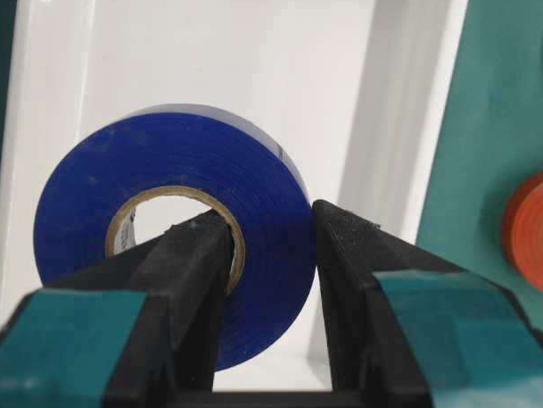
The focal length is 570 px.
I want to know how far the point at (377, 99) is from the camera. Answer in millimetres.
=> Roughly 331mm
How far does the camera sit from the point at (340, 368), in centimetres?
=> Roughly 12.0cm
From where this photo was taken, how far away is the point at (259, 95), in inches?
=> Roughly 13.1in
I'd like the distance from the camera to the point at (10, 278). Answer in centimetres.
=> Roughly 30.9cm
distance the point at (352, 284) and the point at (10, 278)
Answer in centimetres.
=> Roughly 26.2cm
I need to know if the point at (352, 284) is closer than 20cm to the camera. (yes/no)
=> Yes
